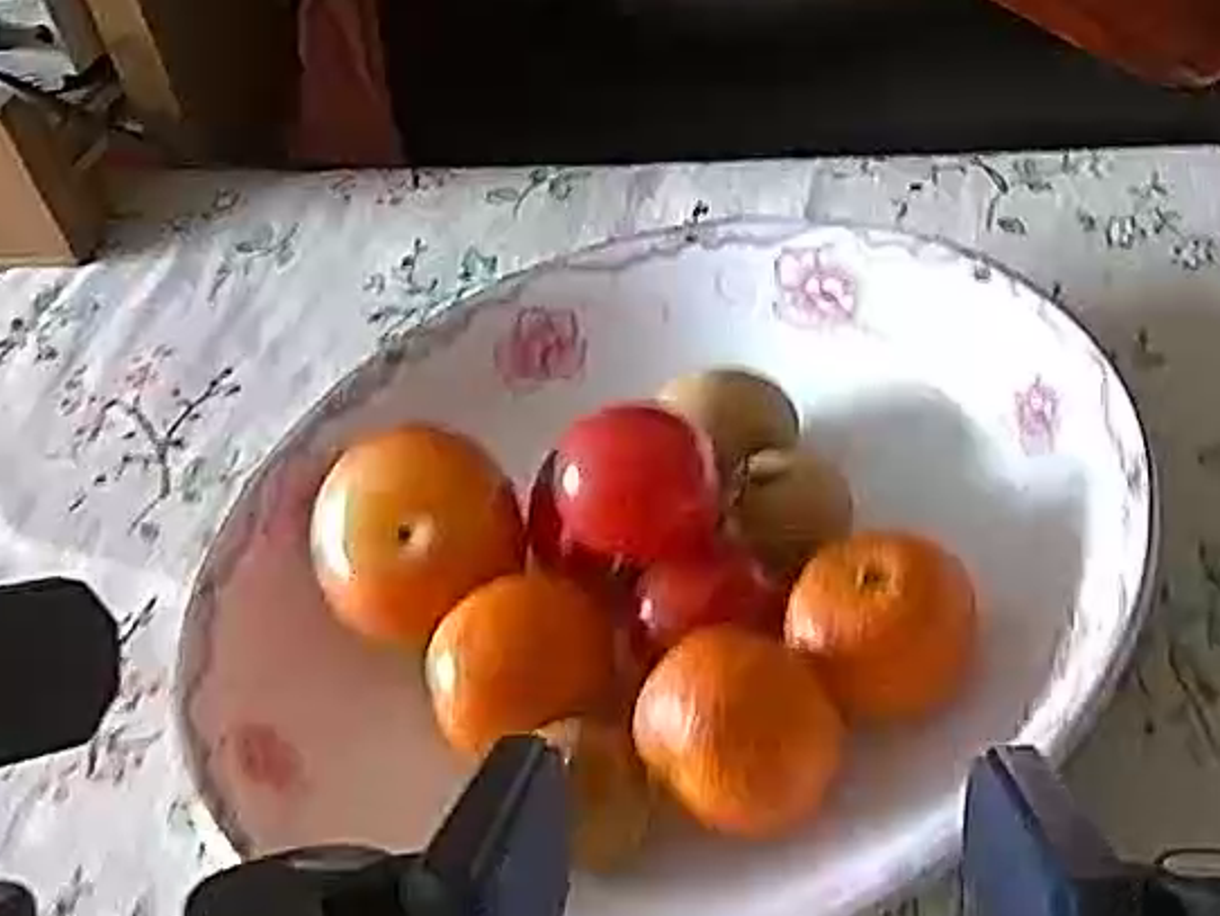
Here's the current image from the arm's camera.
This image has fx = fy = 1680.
After swapping the orange at <887, 622> with the tomato at <626, 480>, is the tomato at <626, 480> on the right or left side of the orange at <887, 622>, as seen by the camera?
A. left
B. right
Answer: B. right
If the picture were flipped upside down, would the orange at <887, 622> be above the tomato at <626, 480>?
A. yes
B. no
Answer: A. yes
After a 180-degree roll of the camera about its lens axis, is the orange at <887, 622> pictured to the left or right of the tomato at <626, 480>?
A. left
B. right
Answer: A. left
